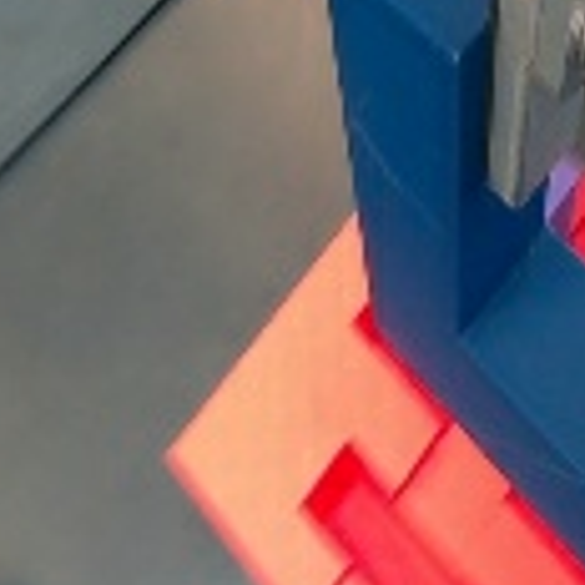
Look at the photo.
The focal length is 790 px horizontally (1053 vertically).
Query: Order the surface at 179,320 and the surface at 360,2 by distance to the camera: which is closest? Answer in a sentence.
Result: It's the surface at 360,2.
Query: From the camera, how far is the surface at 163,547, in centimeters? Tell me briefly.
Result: 44.5 cm, roughly.
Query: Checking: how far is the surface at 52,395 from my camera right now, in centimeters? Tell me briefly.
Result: About 48.7 cm from the camera.
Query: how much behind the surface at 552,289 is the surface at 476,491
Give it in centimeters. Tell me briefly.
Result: Approximately 21.1 cm.
